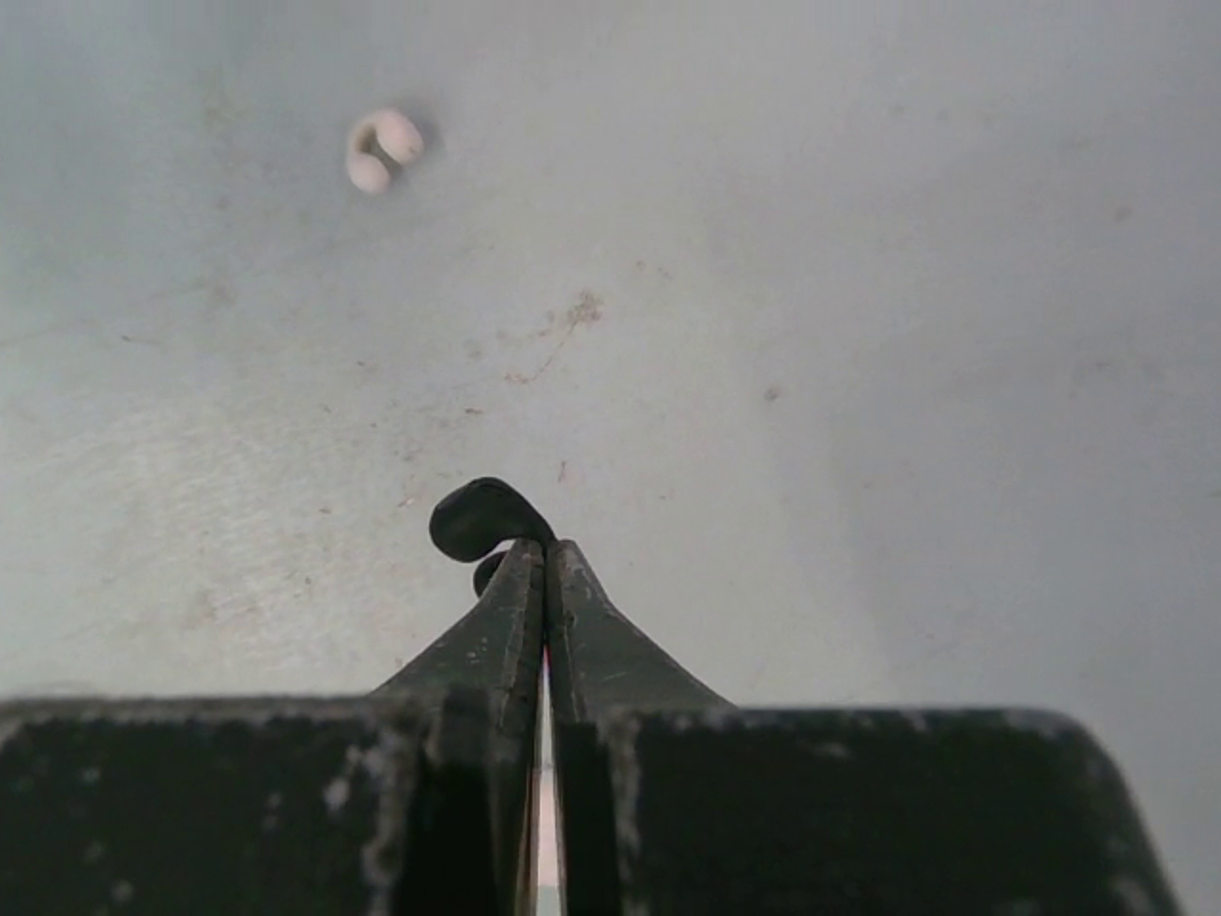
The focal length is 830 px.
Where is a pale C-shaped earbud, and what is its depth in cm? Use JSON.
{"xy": [386, 132], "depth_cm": 26.8}
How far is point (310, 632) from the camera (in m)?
0.293
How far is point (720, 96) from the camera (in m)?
0.280
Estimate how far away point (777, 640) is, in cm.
29.3
